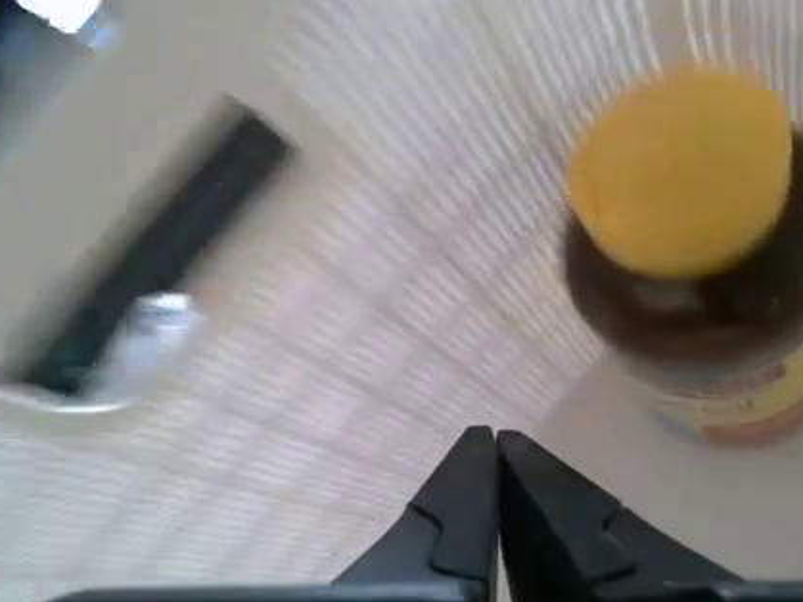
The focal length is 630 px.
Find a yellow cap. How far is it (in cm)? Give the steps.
Pixel: (683, 158)
Edge pixels: (617, 100), (758, 241)
Span in the image = sqrt((758 - 617)^2 + (241 - 100)^2) = 199 px
Actual span: about 4.6 cm
Distance from the camera = focal length * actual span / span in the image = 630 * 4.6 / 199 = 14.6 cm
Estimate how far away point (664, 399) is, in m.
0.197
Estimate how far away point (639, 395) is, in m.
0.252
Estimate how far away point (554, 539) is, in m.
0.069
